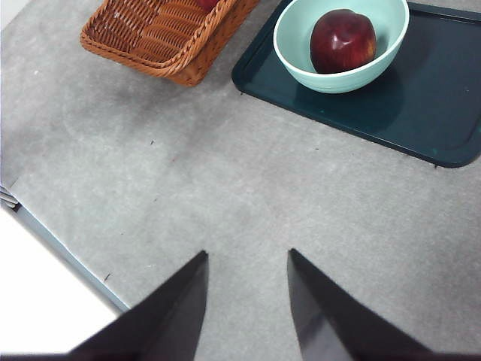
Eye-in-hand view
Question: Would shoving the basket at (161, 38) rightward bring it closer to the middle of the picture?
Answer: yes

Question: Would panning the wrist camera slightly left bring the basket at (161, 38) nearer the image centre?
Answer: yes

